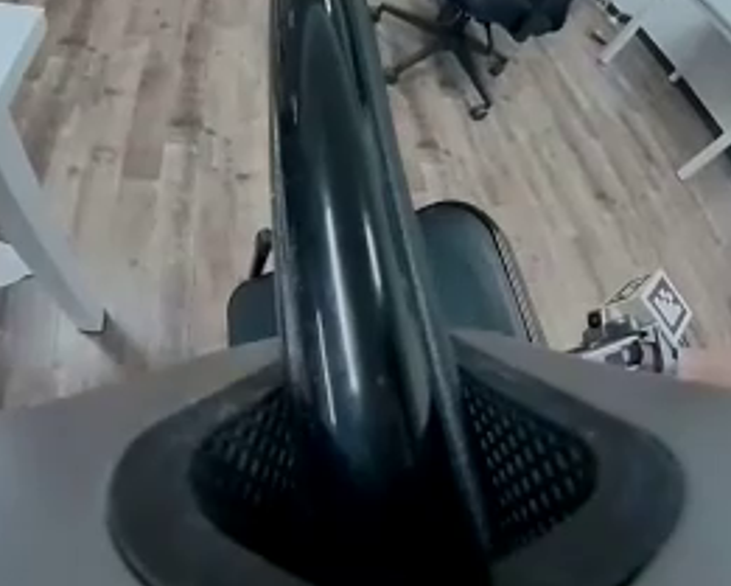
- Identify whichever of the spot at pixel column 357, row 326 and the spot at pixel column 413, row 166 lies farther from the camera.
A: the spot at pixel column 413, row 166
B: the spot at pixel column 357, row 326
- A: the spot at pixel column 413, row 166
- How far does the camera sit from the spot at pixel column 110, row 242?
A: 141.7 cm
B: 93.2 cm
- B: 93.2 cm
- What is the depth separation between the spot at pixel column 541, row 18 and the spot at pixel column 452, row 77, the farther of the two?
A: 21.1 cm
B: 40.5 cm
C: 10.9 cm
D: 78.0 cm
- B: 40.5 cm
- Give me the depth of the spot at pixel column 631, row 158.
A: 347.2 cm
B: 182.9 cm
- B: 182.9 cm
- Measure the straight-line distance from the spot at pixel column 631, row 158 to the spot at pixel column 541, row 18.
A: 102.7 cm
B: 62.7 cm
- A: 102.7 cm
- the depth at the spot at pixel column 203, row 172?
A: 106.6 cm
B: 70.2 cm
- A: 106.6 cm
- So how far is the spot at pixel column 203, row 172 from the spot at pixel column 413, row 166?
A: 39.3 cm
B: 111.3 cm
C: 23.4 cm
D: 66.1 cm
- D: 66.1 cm
